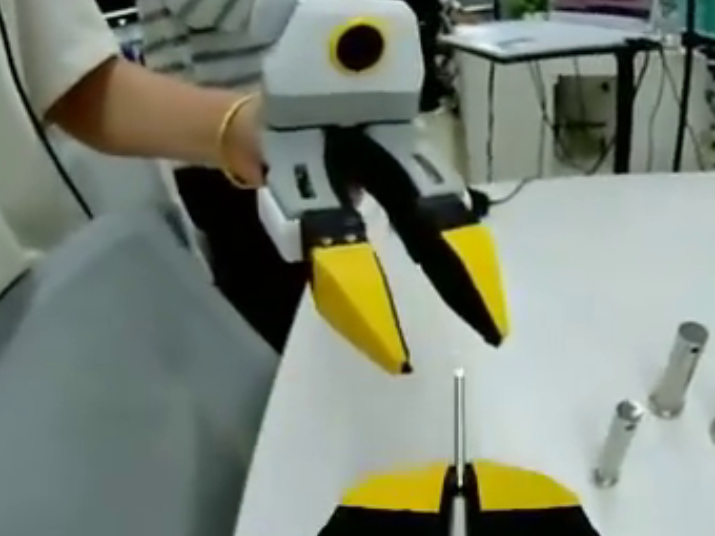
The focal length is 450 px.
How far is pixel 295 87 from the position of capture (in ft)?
0.62

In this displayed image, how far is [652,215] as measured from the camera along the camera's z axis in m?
0.41

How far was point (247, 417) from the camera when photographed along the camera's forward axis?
31.1 cm

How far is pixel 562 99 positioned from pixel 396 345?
237.3 centimetres

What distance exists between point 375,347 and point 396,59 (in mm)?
131

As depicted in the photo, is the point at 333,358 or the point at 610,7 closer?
the point at 333,358

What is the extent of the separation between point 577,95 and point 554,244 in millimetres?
2077

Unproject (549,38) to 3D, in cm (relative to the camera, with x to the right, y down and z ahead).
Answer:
(26.0, -33.2, 53.3)

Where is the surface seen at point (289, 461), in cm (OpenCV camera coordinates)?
(-4.7, 12.0, 26.1)

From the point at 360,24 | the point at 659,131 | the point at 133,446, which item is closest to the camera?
the point at 360,24

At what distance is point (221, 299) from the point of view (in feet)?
1.06

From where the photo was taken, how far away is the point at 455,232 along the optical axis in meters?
0.17

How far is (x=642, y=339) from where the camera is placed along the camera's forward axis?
0.28 meters

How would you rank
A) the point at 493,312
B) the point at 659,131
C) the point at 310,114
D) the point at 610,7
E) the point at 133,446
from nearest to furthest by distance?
the point at 493,312 < the point at 310,114 < the point at 133,446 < the point at 610,7 < the point at 659,131

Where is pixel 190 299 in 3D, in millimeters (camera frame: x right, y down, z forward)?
(-118, 22, 297)

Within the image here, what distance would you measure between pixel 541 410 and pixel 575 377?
0.04 m

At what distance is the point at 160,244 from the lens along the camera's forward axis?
284 millimetres

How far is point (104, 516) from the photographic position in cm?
19.1

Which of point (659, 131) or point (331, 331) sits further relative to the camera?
point (659, 131)

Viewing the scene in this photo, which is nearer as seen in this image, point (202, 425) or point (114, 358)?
point (114, 358)

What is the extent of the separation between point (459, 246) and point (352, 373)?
18.2 cm

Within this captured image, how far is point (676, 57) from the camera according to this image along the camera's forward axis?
1.43 meters

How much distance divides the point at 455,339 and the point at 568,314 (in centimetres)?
9.2
